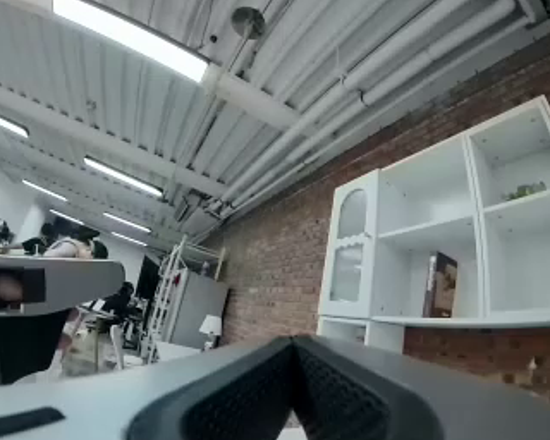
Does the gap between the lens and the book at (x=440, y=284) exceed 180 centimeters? nope
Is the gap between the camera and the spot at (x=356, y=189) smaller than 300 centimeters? yep
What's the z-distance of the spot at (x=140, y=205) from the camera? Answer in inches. 202.7 inches
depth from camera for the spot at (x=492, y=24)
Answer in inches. 29.5 inches
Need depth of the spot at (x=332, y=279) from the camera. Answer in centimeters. 110.7 centimeters
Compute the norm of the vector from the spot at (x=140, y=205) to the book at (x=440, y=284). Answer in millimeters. 5568 millimeters
